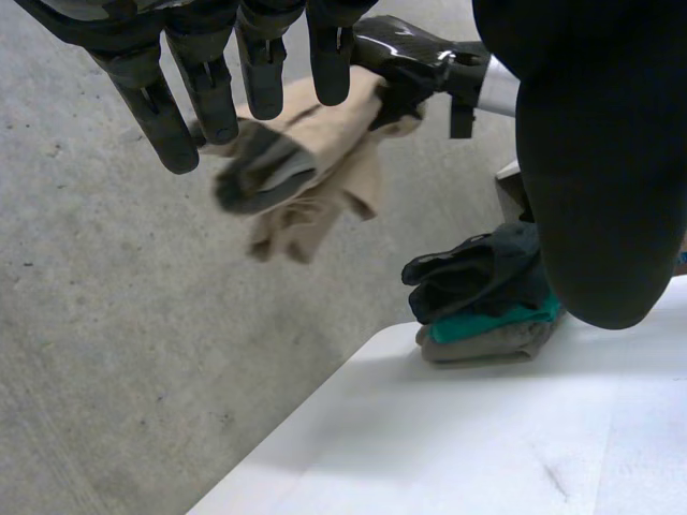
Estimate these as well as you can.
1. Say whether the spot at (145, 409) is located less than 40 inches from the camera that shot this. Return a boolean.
true
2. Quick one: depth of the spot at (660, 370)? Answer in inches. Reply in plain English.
Roughly 17.9 inches.
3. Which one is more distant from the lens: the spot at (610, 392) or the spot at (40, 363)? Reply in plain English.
The spot at (40, 363) is the more distant one.
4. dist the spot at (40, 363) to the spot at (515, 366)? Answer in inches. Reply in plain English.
Estimated: 25.3 inches.
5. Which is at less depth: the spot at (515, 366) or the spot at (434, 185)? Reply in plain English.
Should be the spot at (515, 366).
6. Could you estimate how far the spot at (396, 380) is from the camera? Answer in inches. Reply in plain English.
I'd estimate 28.2 inches.
